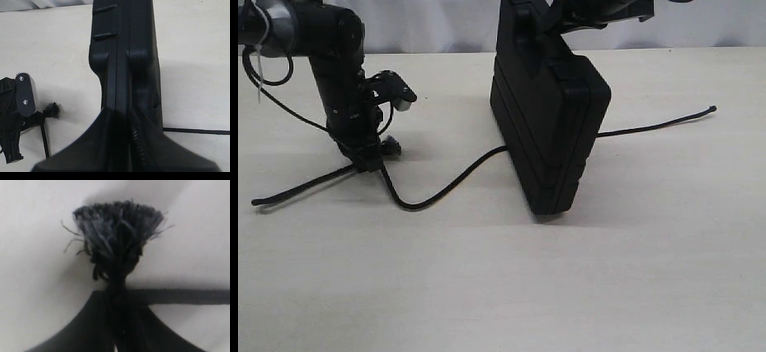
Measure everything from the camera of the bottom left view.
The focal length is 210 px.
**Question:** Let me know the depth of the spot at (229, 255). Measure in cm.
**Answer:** approximately 10.7 cm

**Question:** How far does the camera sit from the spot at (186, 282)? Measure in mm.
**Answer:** approximately 113 mm

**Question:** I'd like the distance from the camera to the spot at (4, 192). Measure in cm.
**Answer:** approximately 9.7 cm

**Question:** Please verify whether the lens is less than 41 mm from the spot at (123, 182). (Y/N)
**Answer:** N

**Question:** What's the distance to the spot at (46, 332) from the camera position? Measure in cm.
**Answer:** approximately 13.3 cm

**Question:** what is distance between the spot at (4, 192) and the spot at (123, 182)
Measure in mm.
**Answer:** approximately 54 mm

